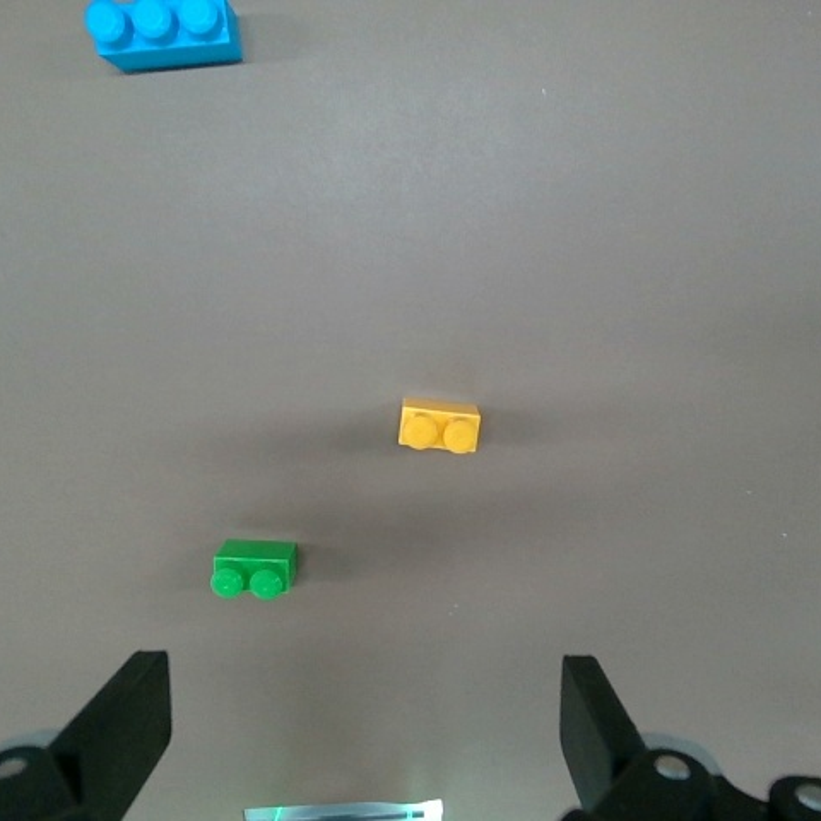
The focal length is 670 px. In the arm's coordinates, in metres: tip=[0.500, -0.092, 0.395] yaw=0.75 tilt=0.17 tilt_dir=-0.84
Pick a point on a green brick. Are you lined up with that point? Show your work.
Green brick: pixel (252, 565)
Spot straight below the gripper: (398, 371)
Gap right in the picture ≈ -0.123 m
Gap up in the picture ≈ -0.152 m
Picture right, in the arm's axes = (cos(yaw), sin(yaw)) = (cos(0.75), sin(0.75)) = (0.732, 0.682)
Picture up, in the arm's axes = (-sin(yaw), cos(yaw)) = (-0.682, 0.732)
Move = gap right · picture right + gap up · picture up = -0.123 · (0.732, 0.682) + (-0.152) · (-0.682, 0.732) = (0.014, -0.195) m
Goal = tip + move = (0.500, -0.092) + (0.014, -0.195) = (0.514, -0.287) m
Length of the move = √(0.014² + (-0.195)²) = 0.196 m
Lined up (within 0.02 m)? 0.196 ≥ 0.02, so no
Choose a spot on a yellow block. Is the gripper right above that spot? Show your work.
Yellow block: pixel (445, 426)
Spot straight below the gripper: (398, 371)
Gap right in the picture ≈ 0.037 m
Gap up in the picture ≈ -0.035 m
Picture right, in the arm's axes = (cos(yaw), sin(yaw)) = (cos(0.75), sin(0.75)) = (0.732, 0.682)
Picture up, in the arm's axes = (-sin(yaw), cos(yaw)) = (-0.682, 0.732)
Move = gap right · picture right + gap up · picture up = 0.037 · (0.732, 0.682) + (-0.035) · (-0.682, 0.732) = (0.051, 0.000) m
Goal = tip + move = (0.500, -0.092) + (0.051, 0.000) = (0.551, -0.092) m
Length of the move = √(0.051² + 0.000²) = 0.051 m
Lined up (within 0.02 m)? 0.051 ≥ 0.02, so no
